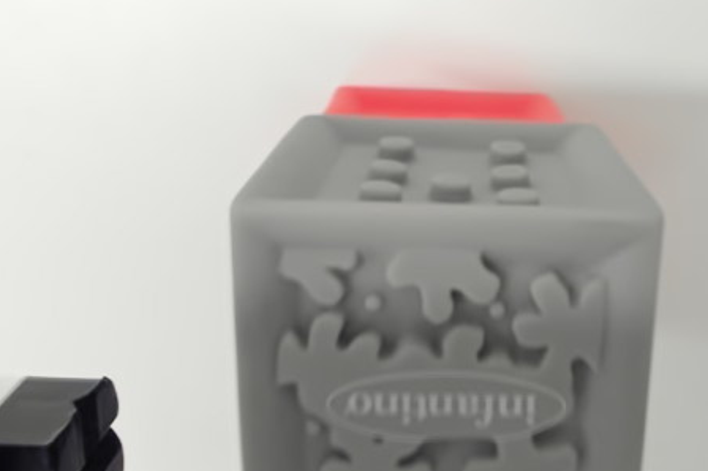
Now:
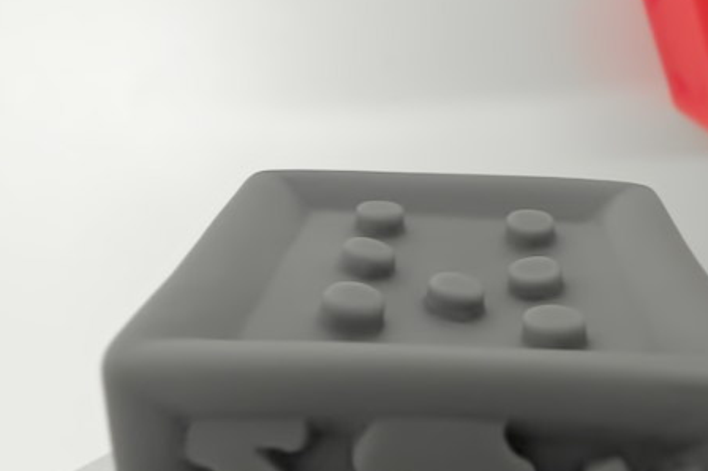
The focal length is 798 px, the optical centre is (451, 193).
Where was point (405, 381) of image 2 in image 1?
moved
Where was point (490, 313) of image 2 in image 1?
moved
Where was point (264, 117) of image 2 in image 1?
out of view
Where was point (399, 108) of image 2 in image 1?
[28, 169]
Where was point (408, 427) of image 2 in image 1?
moved
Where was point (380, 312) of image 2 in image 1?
moved
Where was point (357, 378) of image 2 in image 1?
moved
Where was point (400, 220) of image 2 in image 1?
moved
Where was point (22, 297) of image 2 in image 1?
out of view
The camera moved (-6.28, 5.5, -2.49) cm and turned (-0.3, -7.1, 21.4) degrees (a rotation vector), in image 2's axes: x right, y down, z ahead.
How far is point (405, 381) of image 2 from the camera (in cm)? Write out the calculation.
Same point in image 1: it moved, so can't triangulate
Depth ≈ 6.9 cm
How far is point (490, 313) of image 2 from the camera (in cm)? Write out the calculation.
Same point in image 1: it moved, so can't triangulate
Depth ≈ 8.0 cm
